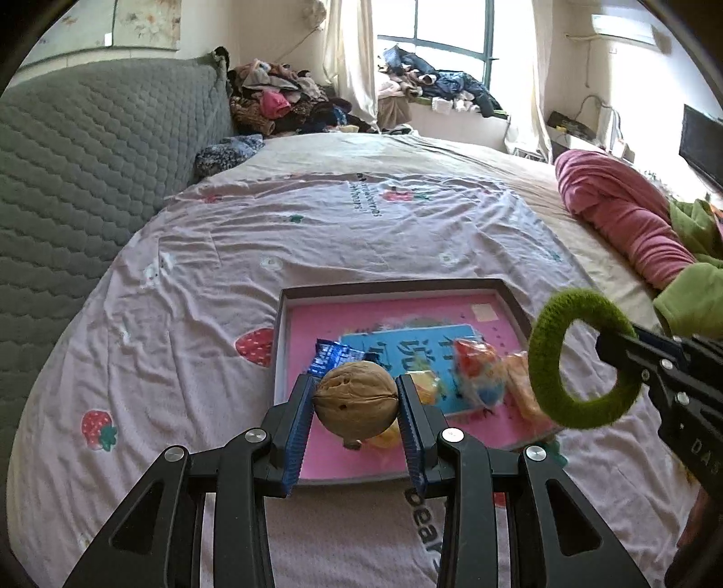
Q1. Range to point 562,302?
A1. Looks like 11 cm.

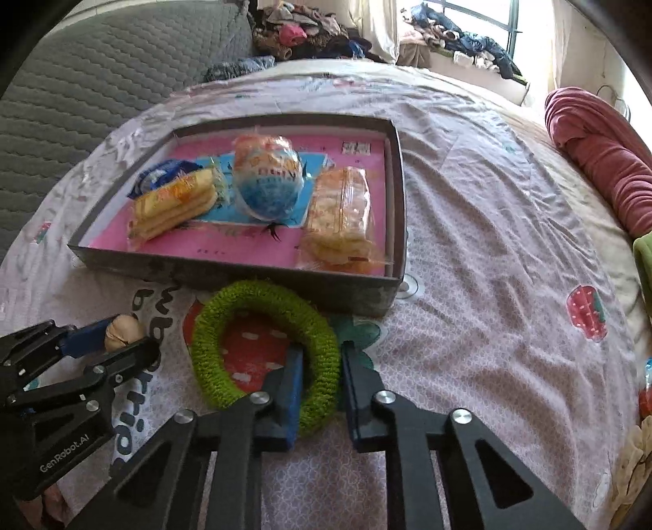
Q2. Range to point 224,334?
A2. Looks like 13 cm.

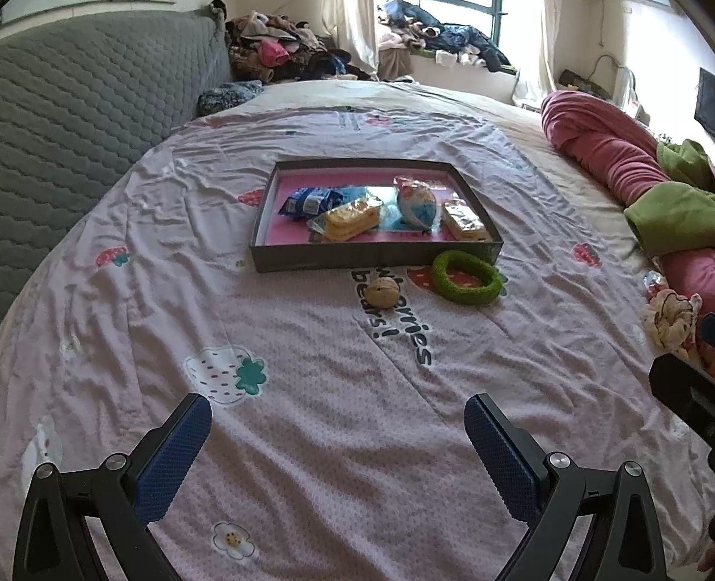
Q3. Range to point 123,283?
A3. Looks like 30 cm.

